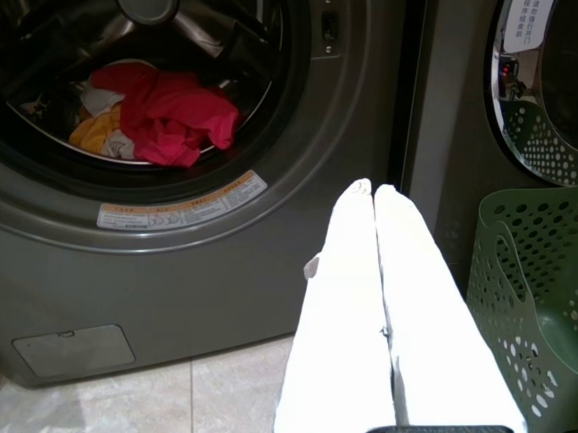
**Question:** Give the depth of the point at (44, 192) relative to the camera. Answer in cm. Tell me briefly.
**Answer:** I'd say 62.1 cm.

**Question:** How far does the point at (152, 151) lie from the point of view of this shot? Answer in cm. Tell me briefly.
**Answer:** The depth is 71.7 cm.

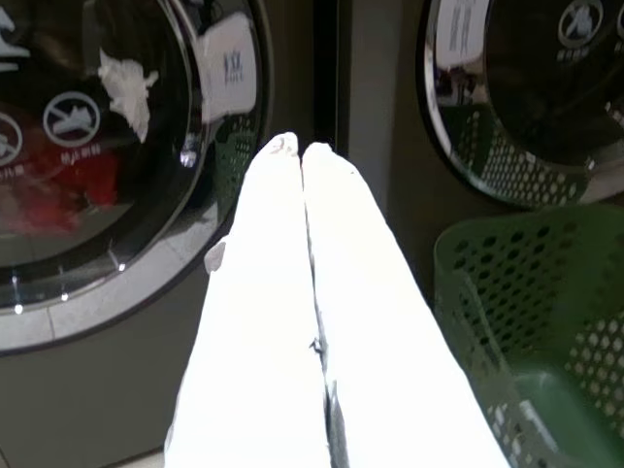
**Question:** Give the depth of the green perforated laundry basket at (619, 363) relative to the camera. Answer in cm. Tell me briefly.
**Answer:** I'd say 91.4 cm.

**Question:** How far does the point at (407, 153) lie from the point of view of this shot? Answer in cm. Tell me briefly.
**Answer:** The depth is 75.3 cm.

